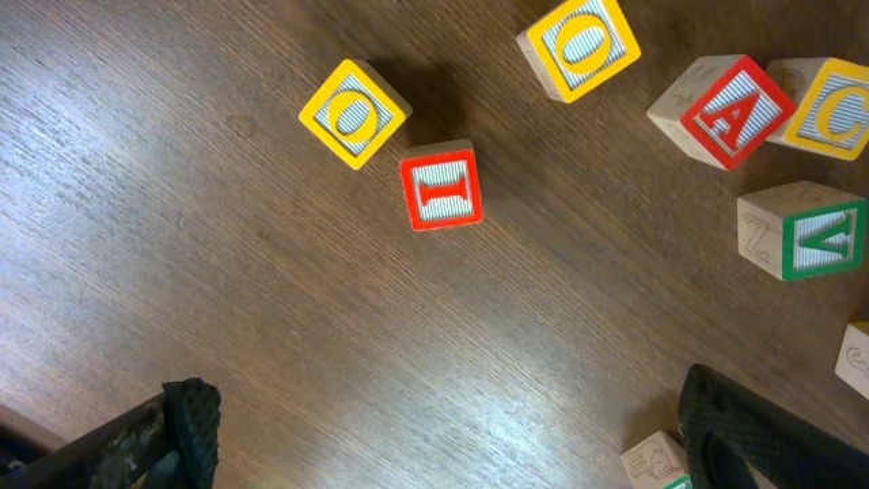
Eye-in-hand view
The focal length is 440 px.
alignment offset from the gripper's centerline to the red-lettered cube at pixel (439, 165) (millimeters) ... right 2, then up 25
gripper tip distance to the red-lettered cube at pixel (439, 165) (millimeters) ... 100
